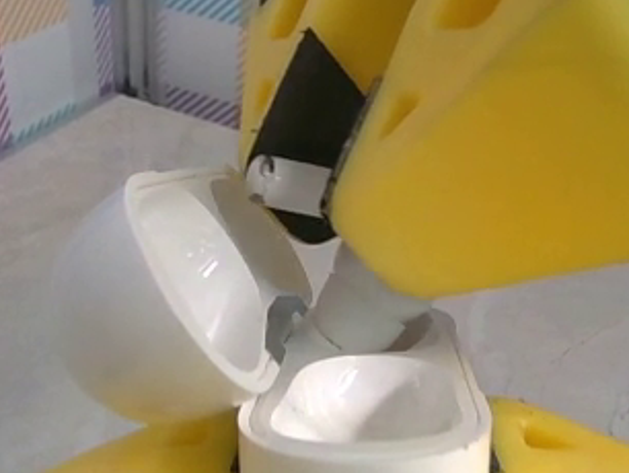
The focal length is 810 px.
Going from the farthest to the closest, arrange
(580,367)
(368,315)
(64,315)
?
(580,367) → (368,315) → (64,315)

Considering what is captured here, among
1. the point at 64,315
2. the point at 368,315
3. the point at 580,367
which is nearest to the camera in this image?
the point at 64,315

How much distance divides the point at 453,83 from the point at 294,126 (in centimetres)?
3.6

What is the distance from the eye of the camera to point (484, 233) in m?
0.076

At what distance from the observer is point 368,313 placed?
85 mm

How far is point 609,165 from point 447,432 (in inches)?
1.04

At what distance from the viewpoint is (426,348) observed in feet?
0.273

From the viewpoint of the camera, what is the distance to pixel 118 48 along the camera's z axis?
84.9 centimetres

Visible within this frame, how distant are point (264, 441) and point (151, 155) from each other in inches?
26.94

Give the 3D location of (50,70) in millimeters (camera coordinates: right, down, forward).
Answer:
(-253, -160, 777)

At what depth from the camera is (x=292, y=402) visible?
71 mm

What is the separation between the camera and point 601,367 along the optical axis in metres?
0.538

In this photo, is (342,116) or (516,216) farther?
(342,116)

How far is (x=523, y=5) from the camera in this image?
6.4 cm

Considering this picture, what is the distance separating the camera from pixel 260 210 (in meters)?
0.099

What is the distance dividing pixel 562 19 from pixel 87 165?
0.680 m

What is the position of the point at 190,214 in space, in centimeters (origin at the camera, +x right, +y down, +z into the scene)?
(-1.2, -0.2, 7.8)

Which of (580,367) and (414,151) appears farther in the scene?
(580,367)

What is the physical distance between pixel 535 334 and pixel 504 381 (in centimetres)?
5.7

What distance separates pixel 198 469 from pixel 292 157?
0.044m

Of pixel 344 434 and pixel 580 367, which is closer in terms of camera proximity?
pixel 344 434

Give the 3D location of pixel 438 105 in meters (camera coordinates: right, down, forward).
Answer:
(0.011, -0.011, 0.070)

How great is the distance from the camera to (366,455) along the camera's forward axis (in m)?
0.059
